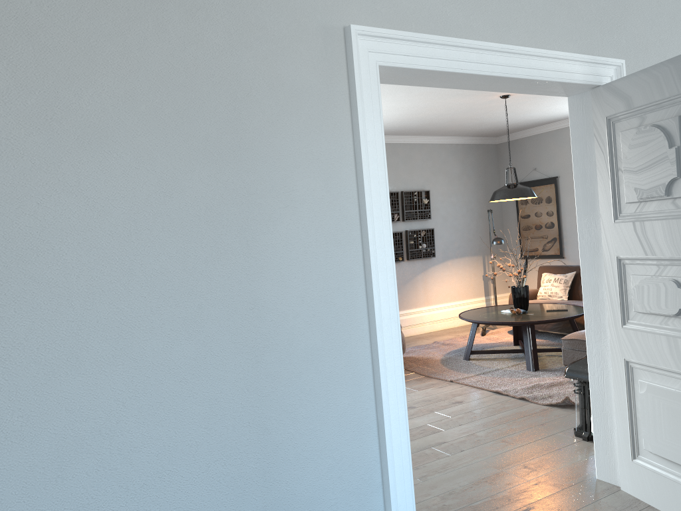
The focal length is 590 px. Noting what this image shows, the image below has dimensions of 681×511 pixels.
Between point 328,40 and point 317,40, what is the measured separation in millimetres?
46

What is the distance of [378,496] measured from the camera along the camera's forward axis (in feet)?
7.30

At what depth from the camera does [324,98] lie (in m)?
2.15

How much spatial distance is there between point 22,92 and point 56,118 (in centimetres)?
11

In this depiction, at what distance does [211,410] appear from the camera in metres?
1.91

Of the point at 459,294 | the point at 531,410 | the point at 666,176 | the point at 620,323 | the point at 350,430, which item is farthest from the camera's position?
the point at 459,294

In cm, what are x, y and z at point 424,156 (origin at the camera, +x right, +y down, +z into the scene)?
(119, -134, 833)

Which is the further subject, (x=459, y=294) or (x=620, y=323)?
(x=459, y=294)

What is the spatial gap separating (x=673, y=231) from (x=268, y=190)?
1802 millimetres

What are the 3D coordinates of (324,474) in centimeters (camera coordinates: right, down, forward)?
(-6, 80, 211)

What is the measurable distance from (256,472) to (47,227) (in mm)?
1026

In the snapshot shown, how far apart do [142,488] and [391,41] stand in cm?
179

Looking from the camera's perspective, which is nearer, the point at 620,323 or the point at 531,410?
the point at 620,323

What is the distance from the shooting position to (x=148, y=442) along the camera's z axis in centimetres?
181

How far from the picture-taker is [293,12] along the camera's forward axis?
2094 mm

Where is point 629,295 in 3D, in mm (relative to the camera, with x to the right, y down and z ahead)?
(1416, 213, 2890)

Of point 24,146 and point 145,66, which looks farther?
point 145,66

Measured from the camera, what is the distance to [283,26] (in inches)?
81.6

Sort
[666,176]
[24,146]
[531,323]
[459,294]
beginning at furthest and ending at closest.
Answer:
[459,294] → [531,323] → [666,176] → [24,146]

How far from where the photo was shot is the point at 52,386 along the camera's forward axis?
1.67 m

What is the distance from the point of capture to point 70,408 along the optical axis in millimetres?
1697

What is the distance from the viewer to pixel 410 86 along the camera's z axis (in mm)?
5379

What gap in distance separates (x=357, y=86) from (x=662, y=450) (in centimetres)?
218
